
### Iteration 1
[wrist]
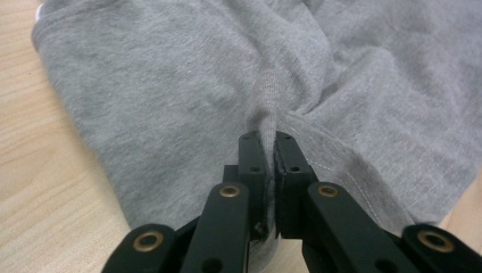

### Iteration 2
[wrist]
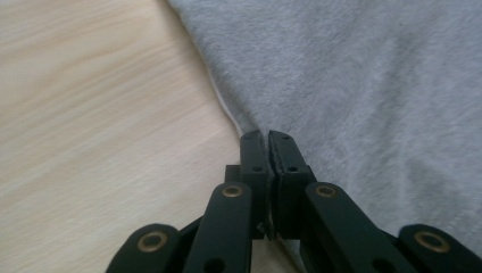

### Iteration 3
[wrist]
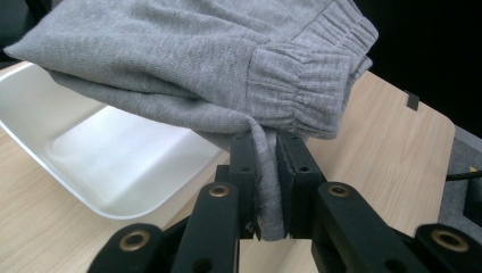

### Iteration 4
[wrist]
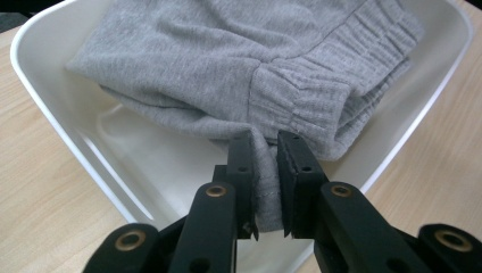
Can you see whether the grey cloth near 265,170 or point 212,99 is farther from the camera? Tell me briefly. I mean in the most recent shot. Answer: Point 212,99 is more distant.
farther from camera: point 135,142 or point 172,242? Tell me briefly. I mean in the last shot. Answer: Point 135,142 is the farther one.
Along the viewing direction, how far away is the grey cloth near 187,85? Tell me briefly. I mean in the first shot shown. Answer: 0.140 meters, roughly.
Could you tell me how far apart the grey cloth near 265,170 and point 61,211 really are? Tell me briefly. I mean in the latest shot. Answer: approx 0.178 meters
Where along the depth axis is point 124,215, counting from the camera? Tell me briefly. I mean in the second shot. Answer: Roughly 0.103 meters.
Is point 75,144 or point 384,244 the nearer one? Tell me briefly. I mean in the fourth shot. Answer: Point 384,244 is closer to the camera.
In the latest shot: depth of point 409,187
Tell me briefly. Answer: Depth: 0.225 meters.
